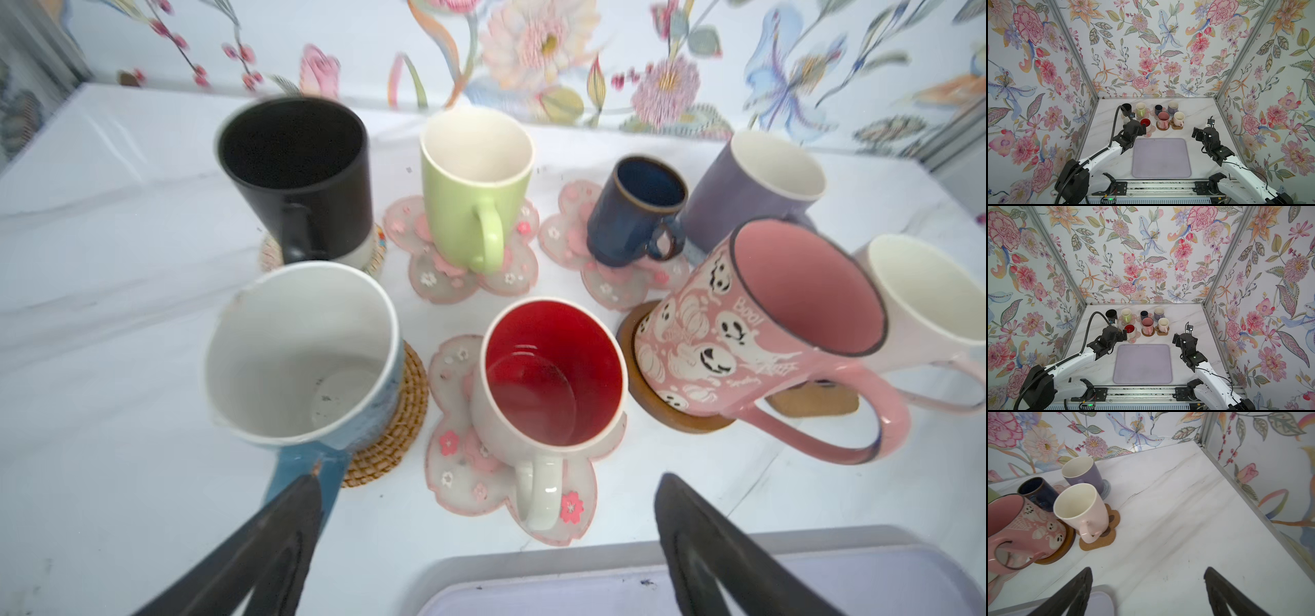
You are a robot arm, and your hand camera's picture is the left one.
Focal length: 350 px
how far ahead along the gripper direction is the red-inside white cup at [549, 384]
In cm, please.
Something like 15.1 centimetres.

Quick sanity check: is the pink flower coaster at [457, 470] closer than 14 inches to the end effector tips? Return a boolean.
true

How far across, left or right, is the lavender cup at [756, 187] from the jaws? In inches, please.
Looks like 9.1 inches right.

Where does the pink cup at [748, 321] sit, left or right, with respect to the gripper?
For the pink cup at [748, 321], it's right.

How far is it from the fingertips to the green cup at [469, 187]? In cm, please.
About 17.8 centimetres.

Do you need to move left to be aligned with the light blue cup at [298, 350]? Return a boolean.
true

